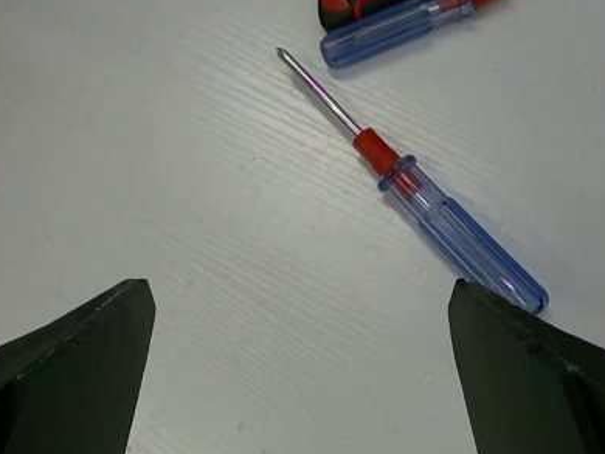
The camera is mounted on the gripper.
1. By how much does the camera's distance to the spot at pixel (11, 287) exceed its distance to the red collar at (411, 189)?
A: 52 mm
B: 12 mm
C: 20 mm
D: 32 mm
A
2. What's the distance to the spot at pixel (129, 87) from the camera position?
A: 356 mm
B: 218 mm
A
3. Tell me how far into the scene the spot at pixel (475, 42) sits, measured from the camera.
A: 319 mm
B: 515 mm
A
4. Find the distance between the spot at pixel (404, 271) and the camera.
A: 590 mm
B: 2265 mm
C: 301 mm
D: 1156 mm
C
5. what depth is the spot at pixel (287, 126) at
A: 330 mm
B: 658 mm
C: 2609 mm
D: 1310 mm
A
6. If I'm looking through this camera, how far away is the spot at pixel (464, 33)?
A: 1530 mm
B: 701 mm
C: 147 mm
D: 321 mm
D
